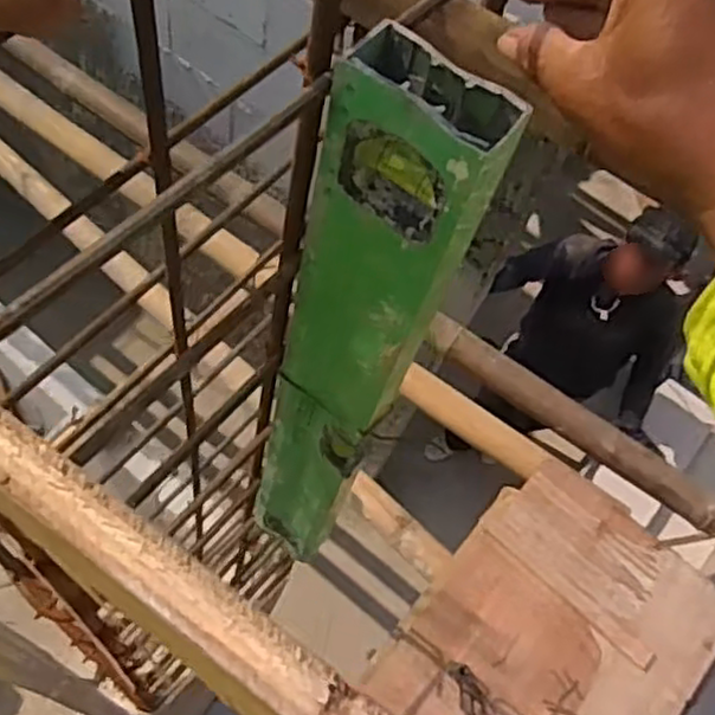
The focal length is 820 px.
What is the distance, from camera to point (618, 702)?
138.0 centimetres

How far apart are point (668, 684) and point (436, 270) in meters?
1.320

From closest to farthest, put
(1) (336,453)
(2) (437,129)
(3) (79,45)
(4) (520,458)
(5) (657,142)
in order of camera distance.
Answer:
(2) (437,129) → (5) (657,142) → (1) (336,453) → (4) (520,458) → (3) (79,45)

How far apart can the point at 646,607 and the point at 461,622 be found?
0.310m

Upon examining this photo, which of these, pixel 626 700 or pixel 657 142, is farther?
pixel 626 700

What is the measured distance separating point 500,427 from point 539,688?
0.457 metres

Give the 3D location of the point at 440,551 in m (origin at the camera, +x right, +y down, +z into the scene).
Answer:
(0.140, 0.349, 1.525)

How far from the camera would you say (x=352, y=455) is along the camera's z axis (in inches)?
19.22

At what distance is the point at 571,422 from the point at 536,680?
504mm

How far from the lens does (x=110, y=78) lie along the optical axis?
2414 mm

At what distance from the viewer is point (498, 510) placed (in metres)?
1.493

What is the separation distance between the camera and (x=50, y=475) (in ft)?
0.504

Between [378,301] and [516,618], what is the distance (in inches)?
47.07

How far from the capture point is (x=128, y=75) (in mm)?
2408

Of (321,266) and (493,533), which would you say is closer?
(321,266)

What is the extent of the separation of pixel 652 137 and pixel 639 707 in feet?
4.221

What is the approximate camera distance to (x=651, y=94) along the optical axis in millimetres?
306

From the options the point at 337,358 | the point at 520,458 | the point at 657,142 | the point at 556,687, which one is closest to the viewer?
the point at 657,142

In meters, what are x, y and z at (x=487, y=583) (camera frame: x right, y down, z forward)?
(0.208, 0.379, 1.434)

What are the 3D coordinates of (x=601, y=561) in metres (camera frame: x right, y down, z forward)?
(0.406, 0.347, 1.479)

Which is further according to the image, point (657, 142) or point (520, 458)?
point (520, 458)

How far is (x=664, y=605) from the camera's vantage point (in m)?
1.449

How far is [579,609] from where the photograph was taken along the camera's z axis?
1.436 meters
